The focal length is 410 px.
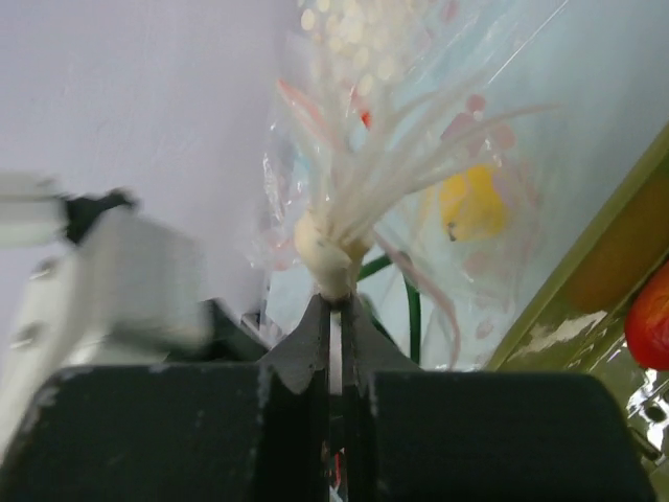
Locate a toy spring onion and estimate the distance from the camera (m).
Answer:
(326, 251), 0.140 m

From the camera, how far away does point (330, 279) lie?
0.141m

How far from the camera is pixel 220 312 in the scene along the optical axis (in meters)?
0.160
